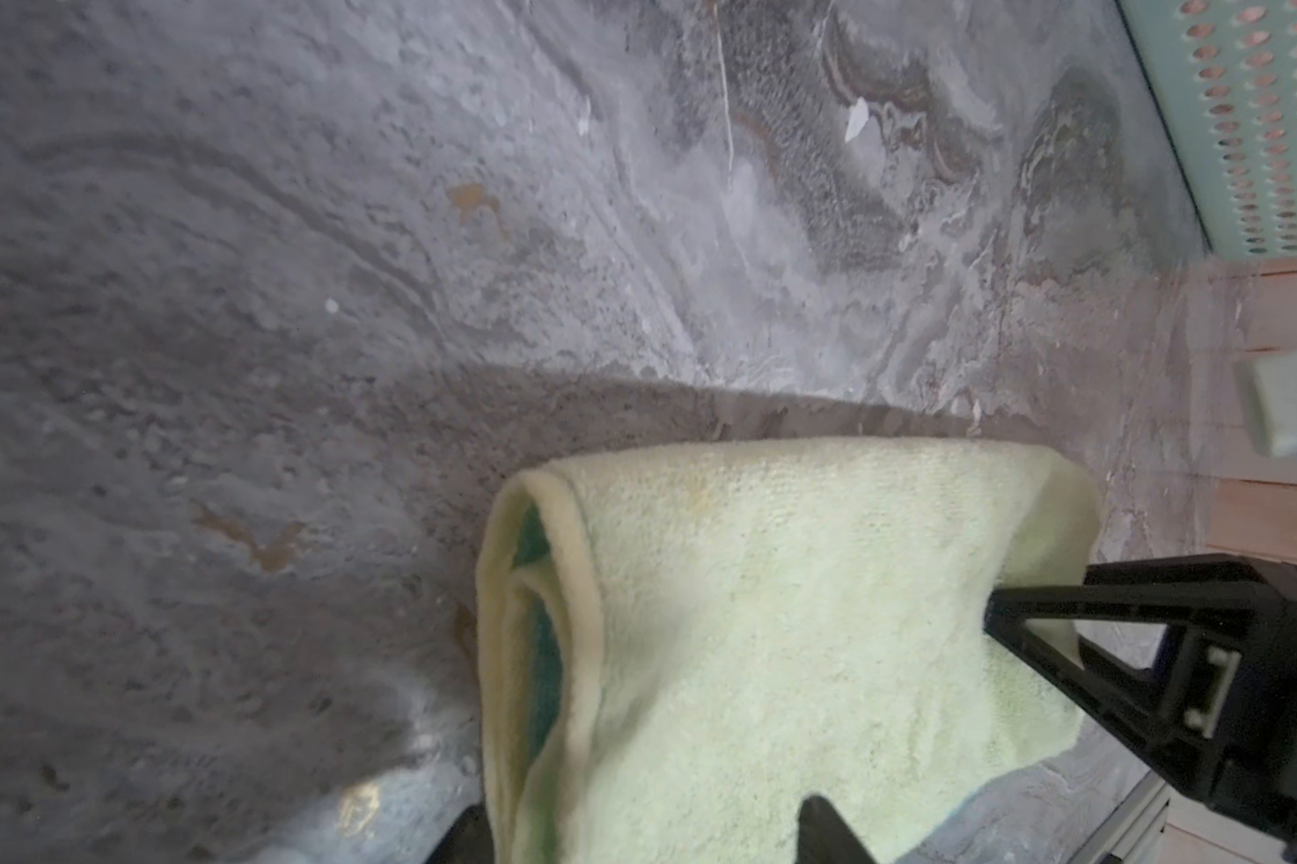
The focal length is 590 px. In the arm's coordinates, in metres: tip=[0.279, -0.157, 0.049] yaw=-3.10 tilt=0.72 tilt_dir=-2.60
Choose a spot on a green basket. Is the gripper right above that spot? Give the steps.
Green basket: pixel (1292, 49)
Where the gripper would land: (569, 774)
Offset right in the picture ~ 0.325 m
Offset up in the picture ~ 0.200 m
Picture right, in the arm's axes = (cos(yaw), sin(yaw)) = (cos(-3.10), sin(-3.10)) = (-0.999, -0.042)
Picture up, in the arm's axes = (-sin(yaw), cos(yaw)) = (0.042, -0.999)
Move = offset right * picture right + offset up * picture up = 0.325 * (-0.999, -0.042) + 0.200 * (0.042, -0.999) = (-0.316, -0.213) m
Goal = tip + move = (0.279, -0.157) + (-0.316, -0.213) = (-0.037, -0.370) m
Length of the move = sqrt((-0.316)**2 + (-0.213)**2) = 0.381 m
Lined up (within 0.02 m)? 0.381 >= 0.02, so no
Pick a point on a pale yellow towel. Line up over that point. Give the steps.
Pale yellow towel: pixel (735, 647)
Where the gripper would land: (569, 774)
Offset right in the picture ~ 0.049 m
Offset up in the picture ~ 0.009 m
Picture right, in the arm's axes = (cos(yaw), sin(yaw)) = (cos(-3.10), sin(-3.10)) = (-0.999, -0.042)
Picture up, in the arm's axes = (-sin(yaw), cos(yaw)) = (0.042, -0.999)
Move = offset right * picture right + offset up * picture up = 0.049 * (-0.999, -0.042) + 0.009 * (0.042, -0.999) = (-0.049, -0.011) m
Goal = tip + move = (0.279, -0.157) + (-0.049, -0.011) = (0.230, -0.168) m
Length of the move = sqrt((-0.049)**2 + (-0.011)**2) = 0.050 m
Lined up before the move (within 0.02 m)? 0.050 >= 0.02, so no
